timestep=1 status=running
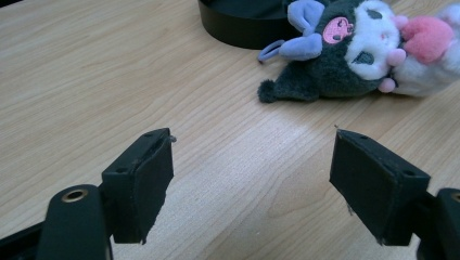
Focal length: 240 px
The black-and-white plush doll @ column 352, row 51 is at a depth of 14.9 centimeters.
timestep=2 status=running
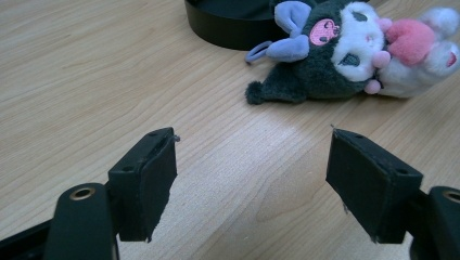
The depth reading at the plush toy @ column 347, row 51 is 14.9 centimeters.
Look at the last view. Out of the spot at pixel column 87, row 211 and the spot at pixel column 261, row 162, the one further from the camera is the spot at pixel column 261, row 162.
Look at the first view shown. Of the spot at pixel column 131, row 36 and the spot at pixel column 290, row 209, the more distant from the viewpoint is the spot at pixel column 131, row 36.
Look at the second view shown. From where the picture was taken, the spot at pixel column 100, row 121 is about 18.3 centimeters away.
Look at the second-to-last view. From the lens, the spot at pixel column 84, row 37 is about 26.9 centimeters away.
